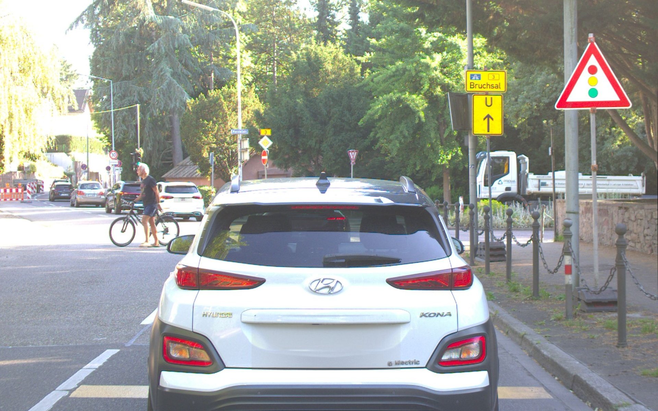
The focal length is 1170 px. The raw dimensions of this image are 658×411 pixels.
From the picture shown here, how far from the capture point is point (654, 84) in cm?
2387

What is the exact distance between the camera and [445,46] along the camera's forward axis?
5814cm

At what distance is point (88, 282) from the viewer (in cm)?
1783

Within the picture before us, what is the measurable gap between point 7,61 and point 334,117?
97.6 ft

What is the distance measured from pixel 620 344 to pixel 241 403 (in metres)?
5.84

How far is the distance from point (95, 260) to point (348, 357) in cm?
1705

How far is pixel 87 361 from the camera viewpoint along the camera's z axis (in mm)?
9892

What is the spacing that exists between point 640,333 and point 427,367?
242 inches

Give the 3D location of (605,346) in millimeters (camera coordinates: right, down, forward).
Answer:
(2413, 1251, 10173)

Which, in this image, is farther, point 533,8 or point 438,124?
point 438,124

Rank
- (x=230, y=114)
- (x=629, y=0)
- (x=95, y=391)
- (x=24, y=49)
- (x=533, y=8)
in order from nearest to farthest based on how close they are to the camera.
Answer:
(x=95, y=391)
(x=629, y=0)
(x=533, y=8)
(x=24, y=49)
(x=230, y=114)

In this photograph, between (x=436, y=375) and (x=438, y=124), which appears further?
(x=438, y=124)

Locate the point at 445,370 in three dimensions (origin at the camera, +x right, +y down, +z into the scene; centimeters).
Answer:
(55, 79, 548)

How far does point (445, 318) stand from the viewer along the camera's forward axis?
18.0 feet

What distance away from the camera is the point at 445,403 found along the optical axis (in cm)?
543

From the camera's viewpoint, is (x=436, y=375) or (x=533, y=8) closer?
(x=436, y=375)

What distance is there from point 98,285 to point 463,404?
41.5 ft

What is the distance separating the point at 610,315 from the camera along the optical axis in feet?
40.4

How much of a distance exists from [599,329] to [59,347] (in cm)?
510

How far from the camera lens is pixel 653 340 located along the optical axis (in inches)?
412

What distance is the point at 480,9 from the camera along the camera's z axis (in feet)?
71.6

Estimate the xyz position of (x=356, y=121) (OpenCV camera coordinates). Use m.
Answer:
(1.51, -3.98, 58.88)

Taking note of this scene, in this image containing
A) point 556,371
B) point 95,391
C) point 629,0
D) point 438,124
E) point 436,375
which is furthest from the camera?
point 438,124
